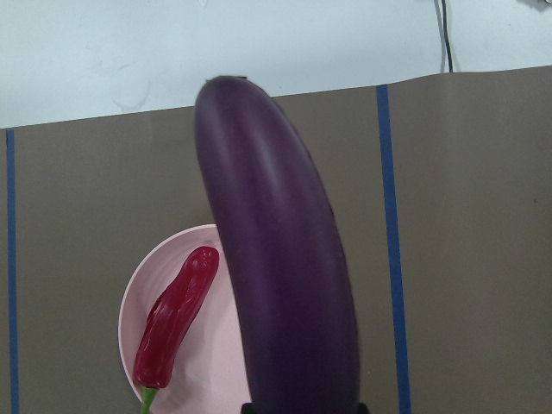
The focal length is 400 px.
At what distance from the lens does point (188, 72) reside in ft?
1.700

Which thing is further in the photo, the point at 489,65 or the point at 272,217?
the point at 489,65

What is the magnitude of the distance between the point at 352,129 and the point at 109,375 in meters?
0.349

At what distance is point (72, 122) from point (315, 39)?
0.297 metres

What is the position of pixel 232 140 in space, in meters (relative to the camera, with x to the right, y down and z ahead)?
(-0.011, -0.017, 0.101)

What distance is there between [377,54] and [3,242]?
477 millimetres

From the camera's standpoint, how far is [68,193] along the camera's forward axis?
433 millimetres

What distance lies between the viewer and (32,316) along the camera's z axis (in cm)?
43.5

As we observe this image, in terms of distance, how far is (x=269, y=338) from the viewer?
0.098 m

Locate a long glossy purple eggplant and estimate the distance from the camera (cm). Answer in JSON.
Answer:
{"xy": [276, 276], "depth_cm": 9.5}

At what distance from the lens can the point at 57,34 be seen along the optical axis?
1.835 ft

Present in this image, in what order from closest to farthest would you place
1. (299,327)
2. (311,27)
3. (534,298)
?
(299,327) → (534,298) → (311,27)

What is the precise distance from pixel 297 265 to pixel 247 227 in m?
0.015

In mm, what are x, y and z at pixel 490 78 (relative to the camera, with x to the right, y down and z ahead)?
(189, -115, 353)

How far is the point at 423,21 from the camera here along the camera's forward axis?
18.24 inches

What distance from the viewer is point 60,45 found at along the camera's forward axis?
1.829ft

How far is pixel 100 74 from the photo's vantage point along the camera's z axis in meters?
0.543

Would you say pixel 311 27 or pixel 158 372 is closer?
pixel 158 372
